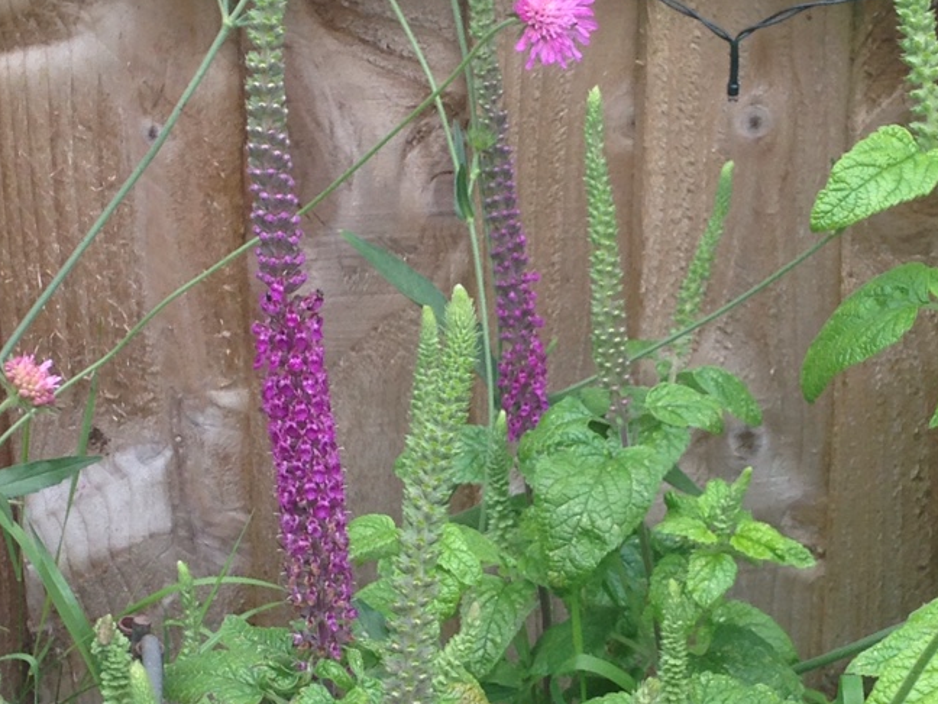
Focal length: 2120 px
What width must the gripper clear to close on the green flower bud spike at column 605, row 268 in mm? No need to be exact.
15 millimeters
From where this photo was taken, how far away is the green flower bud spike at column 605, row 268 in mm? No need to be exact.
About 1058 millimeters.
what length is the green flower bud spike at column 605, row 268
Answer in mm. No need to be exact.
I'd say 168 millimeters.
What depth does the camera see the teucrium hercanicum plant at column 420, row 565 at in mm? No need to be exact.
Depth: 712 millimeters.
